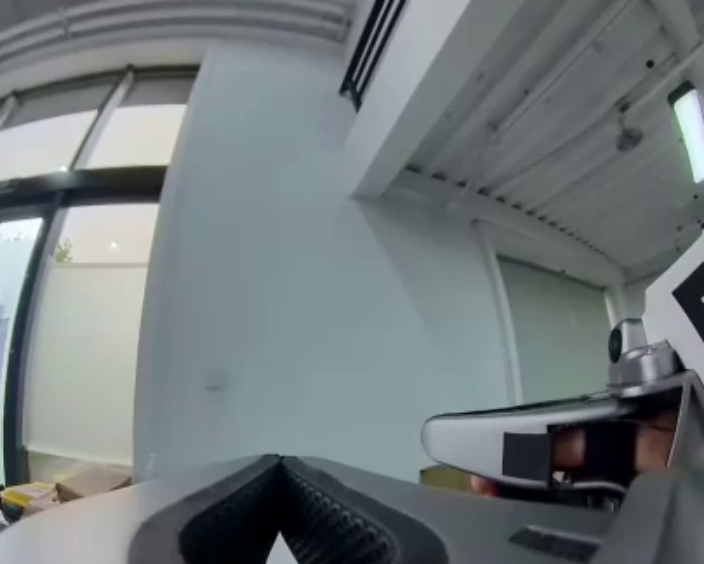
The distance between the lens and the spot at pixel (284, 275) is 1.3 m.
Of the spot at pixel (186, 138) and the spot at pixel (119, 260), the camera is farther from the spot at pixel (186, 138).
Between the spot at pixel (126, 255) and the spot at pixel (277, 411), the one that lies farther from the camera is the spot at pixel (126, 255).
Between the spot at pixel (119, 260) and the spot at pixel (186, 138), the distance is 0.9 m.
